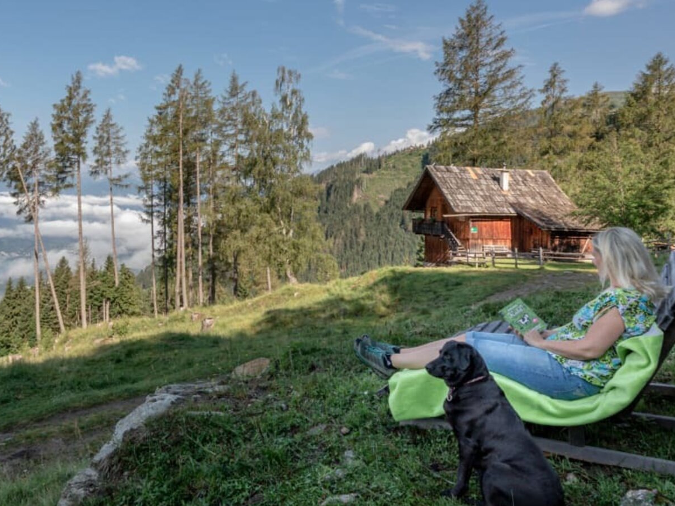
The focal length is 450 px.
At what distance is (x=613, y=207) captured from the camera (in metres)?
20.7

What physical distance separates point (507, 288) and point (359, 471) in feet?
45.1

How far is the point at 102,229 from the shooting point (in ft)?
142

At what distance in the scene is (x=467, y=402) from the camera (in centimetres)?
268

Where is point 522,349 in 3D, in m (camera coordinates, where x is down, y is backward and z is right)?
(0.72, -3.38, 1.37)

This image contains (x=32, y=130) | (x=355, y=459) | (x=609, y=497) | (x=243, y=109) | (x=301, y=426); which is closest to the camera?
(x=609, y=497)

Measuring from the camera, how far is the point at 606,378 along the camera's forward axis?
3.17m

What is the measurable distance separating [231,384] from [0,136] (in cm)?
2663

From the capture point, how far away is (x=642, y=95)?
34.7 meters

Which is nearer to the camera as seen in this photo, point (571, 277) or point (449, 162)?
point (571, 277)

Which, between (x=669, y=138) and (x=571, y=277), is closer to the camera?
(x=571, y=277)

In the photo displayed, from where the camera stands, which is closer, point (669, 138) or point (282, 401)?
point (282, 401)

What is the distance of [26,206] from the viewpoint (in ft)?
83.5

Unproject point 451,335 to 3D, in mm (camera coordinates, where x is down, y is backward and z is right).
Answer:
(1465, -8022, 2022)

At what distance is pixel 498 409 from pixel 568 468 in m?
1.01

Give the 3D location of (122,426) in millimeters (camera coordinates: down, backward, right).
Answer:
(1585, -3985, -1969)

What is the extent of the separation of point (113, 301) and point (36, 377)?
3947 centimetres

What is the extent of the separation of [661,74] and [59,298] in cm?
6476

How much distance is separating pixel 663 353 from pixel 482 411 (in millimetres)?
1352

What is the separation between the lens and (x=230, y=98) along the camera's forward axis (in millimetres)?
29500

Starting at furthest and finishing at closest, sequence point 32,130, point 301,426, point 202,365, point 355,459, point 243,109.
point 243,109 → point 32,130 → point 202,365 → point 301,426 → point 355,459

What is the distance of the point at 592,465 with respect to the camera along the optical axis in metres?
3.16

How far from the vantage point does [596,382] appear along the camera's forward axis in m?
3.18
